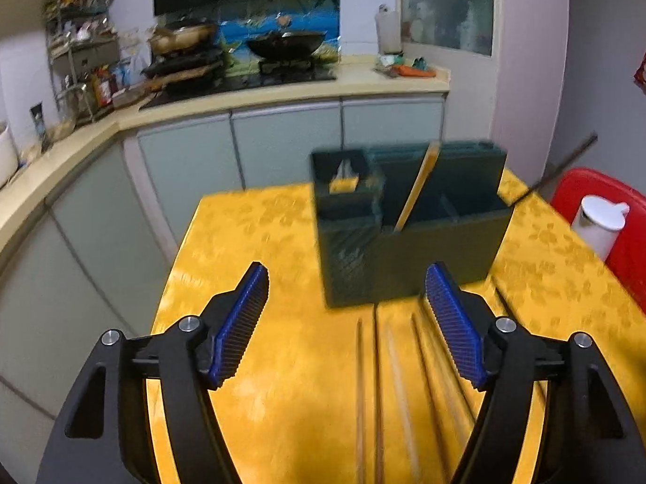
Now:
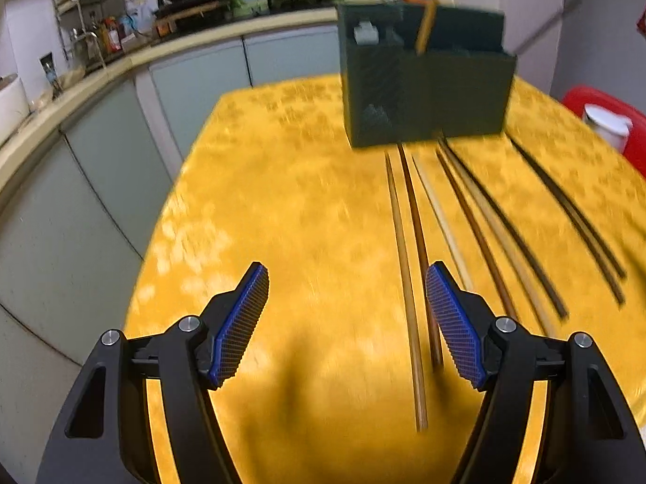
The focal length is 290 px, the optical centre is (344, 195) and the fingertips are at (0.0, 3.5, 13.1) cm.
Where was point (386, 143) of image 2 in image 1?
[361, 304]
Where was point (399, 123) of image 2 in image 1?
[375, 287]
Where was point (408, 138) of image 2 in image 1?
[385, 297]
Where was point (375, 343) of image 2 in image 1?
out of view
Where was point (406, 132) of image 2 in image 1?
[383, 293]
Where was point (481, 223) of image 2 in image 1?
[441, 405]
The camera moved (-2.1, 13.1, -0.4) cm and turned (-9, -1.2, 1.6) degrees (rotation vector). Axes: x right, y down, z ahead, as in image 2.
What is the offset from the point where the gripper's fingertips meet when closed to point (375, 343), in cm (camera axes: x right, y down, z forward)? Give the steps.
In image 1: out of view, so can't triangulate
Depth by eye ~ 16.4 cm
Right of the camera ~ 1.9 cm
Down from the camera ~ 9.2 cm
From the fingertips = (right, down, depth) - fingertips = (1.9, 9.2, 16.4) - (0.0, 3.5, 13.1) = (1.9, 5.7, 3.3) cm
Would closing now pinch that exact spot? no
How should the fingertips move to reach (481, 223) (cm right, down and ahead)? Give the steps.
In image 1: (441, 405)
Lens distortion: too large to triangulate
Depth by eye ~ 23.3 cm
Right of the camera ~ 12.0 cm
Down from the camera ~ 2.4 cm
From the fingertips = (right, down, depth) - fingertips = (12.0, 2.4, 23.3) - (0.0, 3.5, 13.1) = (12.0, -1.1, 10.2) cm
Would closing now pinch that exact spot? no
